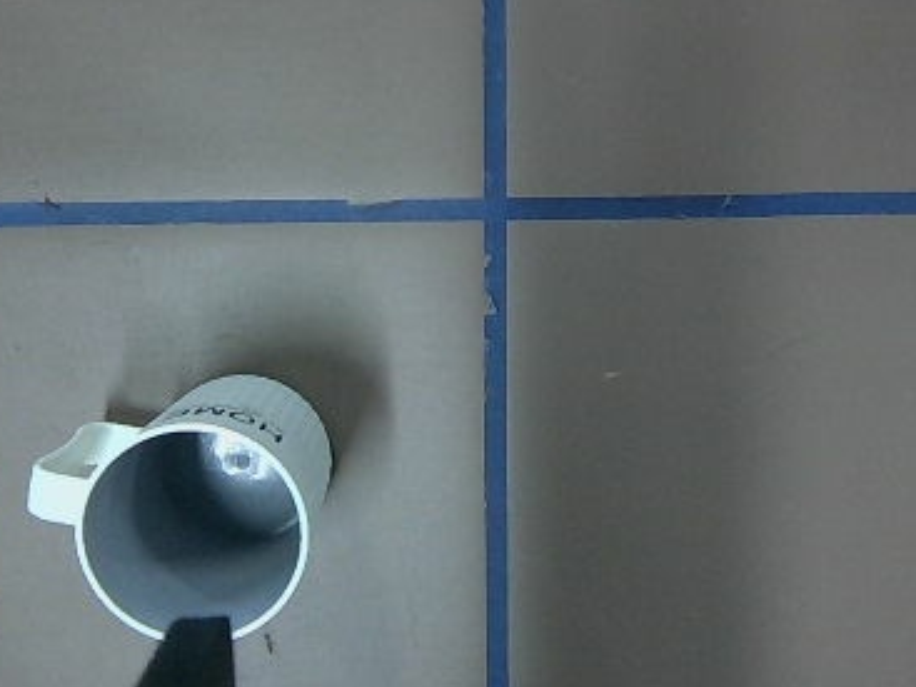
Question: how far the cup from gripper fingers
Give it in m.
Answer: Roughly 0.382 metres

